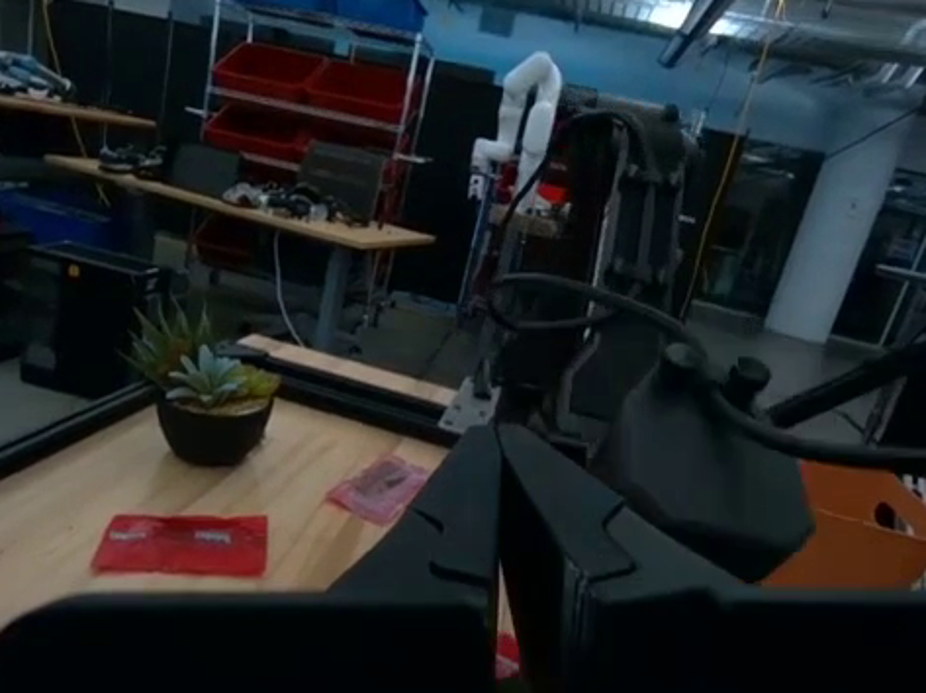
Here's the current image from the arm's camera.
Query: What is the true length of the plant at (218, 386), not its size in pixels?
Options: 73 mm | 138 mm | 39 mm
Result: 73 mm
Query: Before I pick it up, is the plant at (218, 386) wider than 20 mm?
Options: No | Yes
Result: Yes
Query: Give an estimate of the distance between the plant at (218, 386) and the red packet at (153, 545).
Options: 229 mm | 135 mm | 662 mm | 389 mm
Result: 135 mm
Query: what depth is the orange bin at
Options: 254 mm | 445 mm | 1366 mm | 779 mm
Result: 445 mm
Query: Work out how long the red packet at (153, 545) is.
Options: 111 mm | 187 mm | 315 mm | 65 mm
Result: 111 mm
